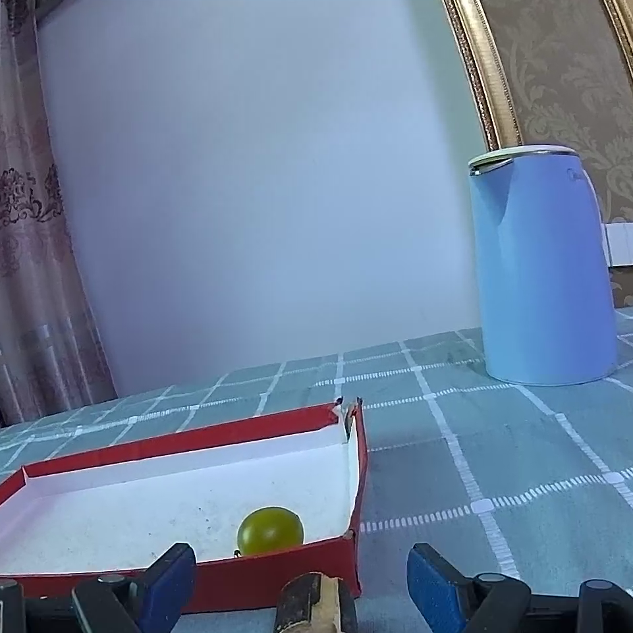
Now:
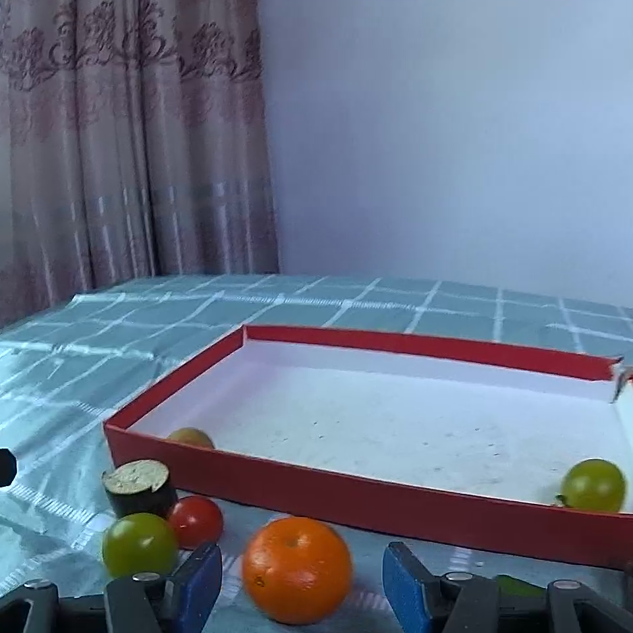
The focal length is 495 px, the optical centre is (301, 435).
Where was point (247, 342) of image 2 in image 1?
[28, 480]
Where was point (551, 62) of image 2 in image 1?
[315, 126]
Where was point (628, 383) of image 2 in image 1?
[352, 420]
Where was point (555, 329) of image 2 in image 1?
[319, 386]
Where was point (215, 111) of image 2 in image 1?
[27, 256]
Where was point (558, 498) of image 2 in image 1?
[235, 553]
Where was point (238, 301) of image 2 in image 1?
[46, 441]
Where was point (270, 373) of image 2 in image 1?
[49, 503]
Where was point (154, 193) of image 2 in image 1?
out of view
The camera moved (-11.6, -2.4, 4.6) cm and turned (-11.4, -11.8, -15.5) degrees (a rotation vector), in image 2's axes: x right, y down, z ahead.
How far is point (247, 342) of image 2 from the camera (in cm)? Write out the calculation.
In image 1: (28, 480)
Lens distortion: too large to triangulate
Depth ≈ 41.6 cm
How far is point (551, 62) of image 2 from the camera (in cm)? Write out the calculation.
In image 1: (315, 126)
Lens distortion: too large to triangulate
Depth ≈ 75.5 cm
